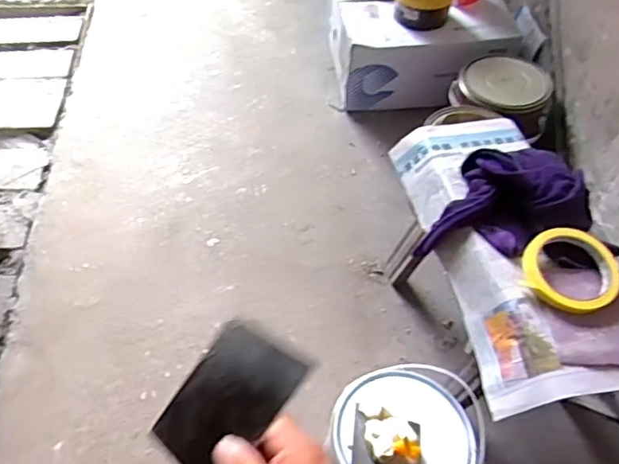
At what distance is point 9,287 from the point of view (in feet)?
3.081

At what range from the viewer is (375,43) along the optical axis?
3.546 ft

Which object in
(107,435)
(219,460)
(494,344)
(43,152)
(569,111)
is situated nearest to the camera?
(219,460)

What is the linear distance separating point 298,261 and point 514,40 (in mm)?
598

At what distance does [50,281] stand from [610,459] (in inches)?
34.02

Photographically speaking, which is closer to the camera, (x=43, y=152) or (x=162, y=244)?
(x=162, y=244)

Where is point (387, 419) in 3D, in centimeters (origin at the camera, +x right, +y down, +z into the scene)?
(8.3, 20.5, 63.2)

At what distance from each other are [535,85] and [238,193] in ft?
1.823

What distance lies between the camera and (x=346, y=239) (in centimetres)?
99.7

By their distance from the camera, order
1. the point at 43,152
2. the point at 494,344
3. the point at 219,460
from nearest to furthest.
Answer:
1. the point at 219,460
2. the point at 494,344
3. the point at 43,152

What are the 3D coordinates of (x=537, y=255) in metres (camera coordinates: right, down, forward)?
(0.249, 0.025, 0.644)

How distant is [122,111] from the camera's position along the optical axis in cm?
118.4

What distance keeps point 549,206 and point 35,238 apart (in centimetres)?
80.9

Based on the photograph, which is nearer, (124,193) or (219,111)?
(124,193)

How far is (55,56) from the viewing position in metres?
1.281

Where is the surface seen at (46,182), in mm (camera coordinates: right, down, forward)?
(-506, -95, 1041)

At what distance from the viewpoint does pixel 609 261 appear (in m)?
0.646

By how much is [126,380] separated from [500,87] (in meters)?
0.782

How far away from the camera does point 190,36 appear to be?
1.373m

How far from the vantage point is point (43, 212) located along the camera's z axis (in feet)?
3.238

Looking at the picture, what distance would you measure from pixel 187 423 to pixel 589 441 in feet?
2.075

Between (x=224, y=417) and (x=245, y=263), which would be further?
(x=245, y=263)

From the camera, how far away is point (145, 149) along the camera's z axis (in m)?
1.111
